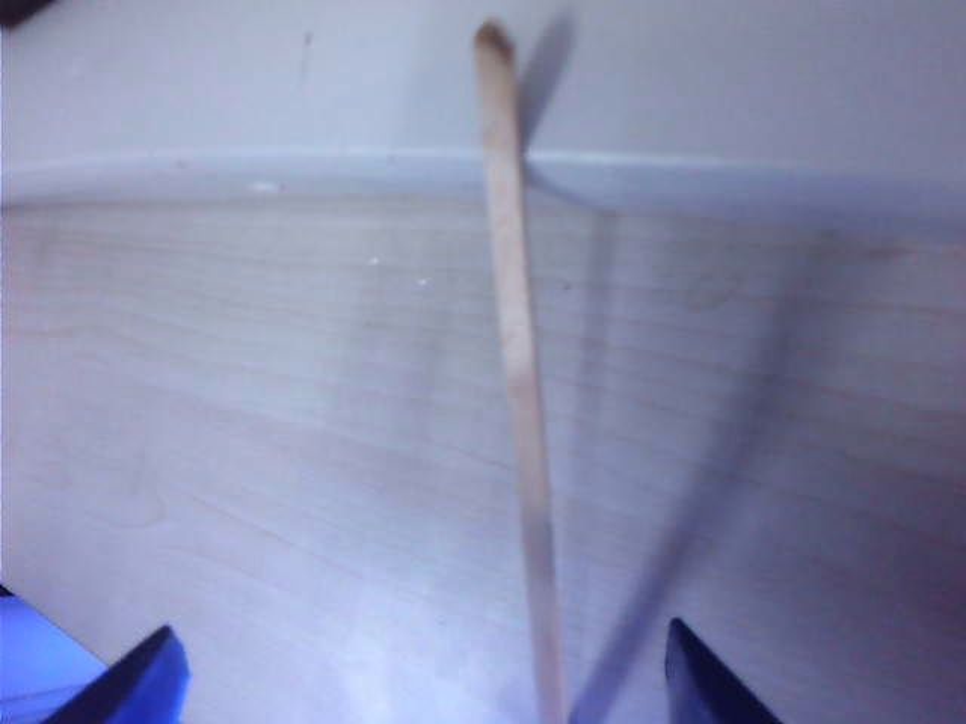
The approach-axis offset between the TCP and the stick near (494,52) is 2.1 in.
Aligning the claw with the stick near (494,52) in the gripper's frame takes 0.3 in to the right and 2.6 in up.
